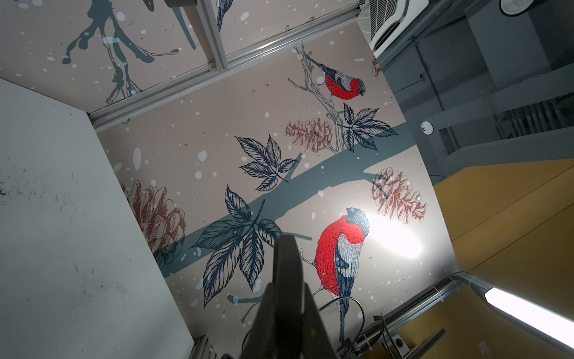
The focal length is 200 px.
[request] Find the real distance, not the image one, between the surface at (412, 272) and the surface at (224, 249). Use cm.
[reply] 69.3
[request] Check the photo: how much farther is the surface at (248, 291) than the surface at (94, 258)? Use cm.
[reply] 26.7
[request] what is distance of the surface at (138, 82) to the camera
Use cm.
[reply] 59.2
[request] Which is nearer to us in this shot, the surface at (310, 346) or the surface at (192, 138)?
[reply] surface at (310, 346)
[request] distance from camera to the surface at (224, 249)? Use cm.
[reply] 67.0
